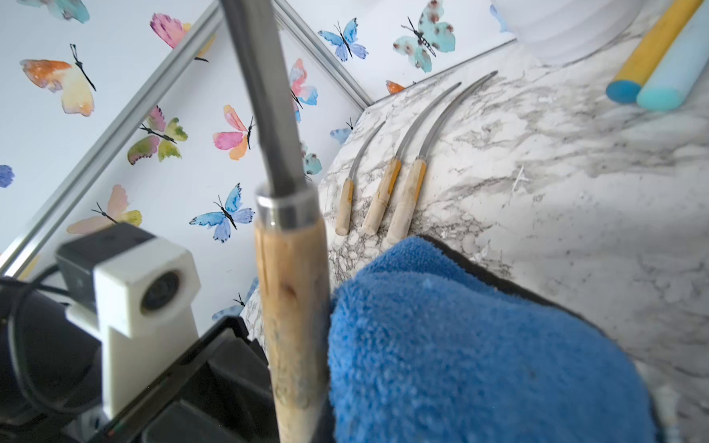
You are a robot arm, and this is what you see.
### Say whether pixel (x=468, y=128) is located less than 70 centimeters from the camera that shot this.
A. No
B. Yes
B

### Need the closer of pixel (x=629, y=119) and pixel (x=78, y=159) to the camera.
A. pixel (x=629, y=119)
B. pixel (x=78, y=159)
A

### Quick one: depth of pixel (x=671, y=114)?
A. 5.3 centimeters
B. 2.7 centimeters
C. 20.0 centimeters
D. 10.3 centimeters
C

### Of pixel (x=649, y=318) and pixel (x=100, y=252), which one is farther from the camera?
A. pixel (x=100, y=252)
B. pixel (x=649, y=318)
B

